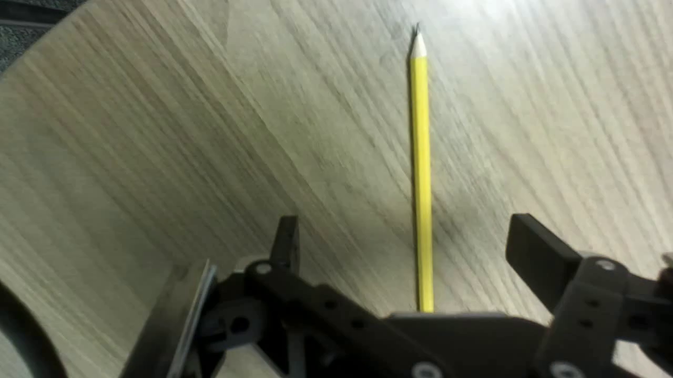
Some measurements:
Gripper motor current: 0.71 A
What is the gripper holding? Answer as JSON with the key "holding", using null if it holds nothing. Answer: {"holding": null}
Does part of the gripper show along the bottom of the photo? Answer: Yes, it does.
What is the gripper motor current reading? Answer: 0.71 A
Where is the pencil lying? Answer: The pencil is lying on a surface with a wood-grain pattern.
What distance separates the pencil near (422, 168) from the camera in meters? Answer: 0.195
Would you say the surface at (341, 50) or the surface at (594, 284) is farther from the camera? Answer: surface at (341, 50)
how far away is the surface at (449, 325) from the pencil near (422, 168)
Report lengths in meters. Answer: 0.112
